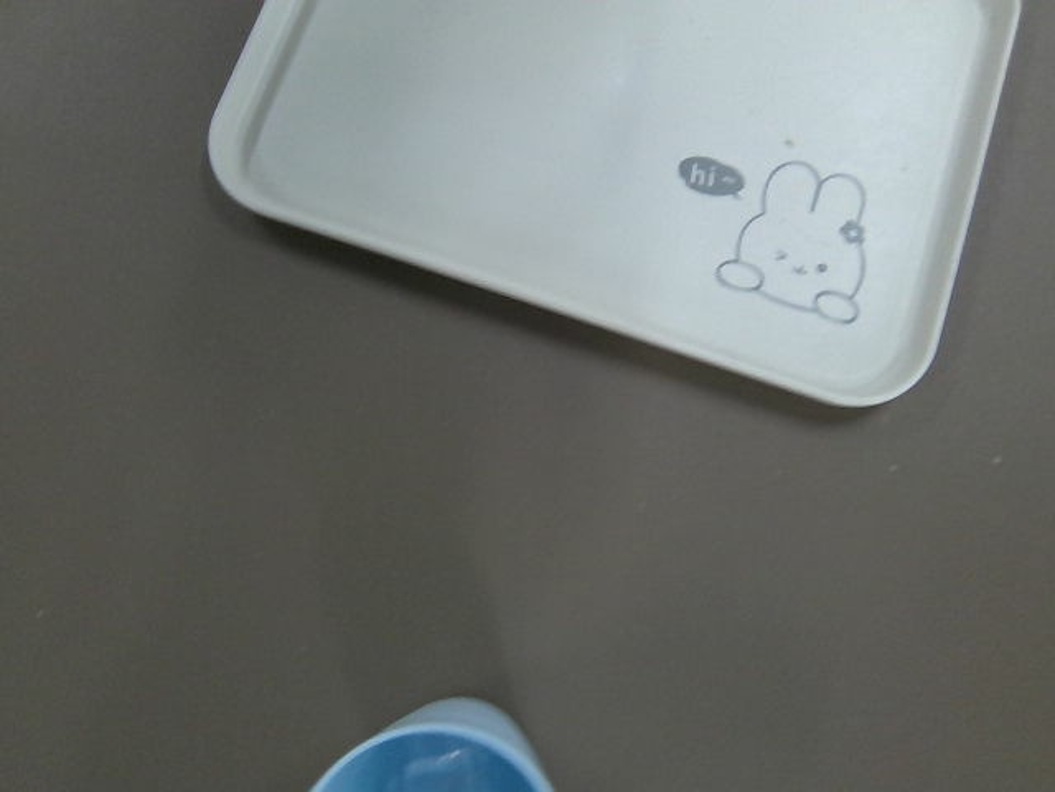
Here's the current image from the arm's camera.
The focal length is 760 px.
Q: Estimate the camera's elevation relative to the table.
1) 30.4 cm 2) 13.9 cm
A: 1)
